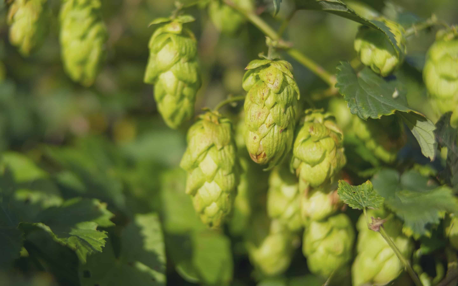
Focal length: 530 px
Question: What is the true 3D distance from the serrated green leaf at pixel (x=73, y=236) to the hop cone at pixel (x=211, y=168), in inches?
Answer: 2.0 in

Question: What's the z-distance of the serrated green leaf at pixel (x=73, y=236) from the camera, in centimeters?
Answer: 17.9 cm

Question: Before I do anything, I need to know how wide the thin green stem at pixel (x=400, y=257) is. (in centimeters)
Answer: 0.2 cm

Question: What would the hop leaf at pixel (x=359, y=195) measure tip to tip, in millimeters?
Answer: 15 mm

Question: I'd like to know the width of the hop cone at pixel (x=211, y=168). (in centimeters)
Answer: 2.0 cm

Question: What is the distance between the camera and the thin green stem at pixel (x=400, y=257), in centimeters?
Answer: 17.5 cm

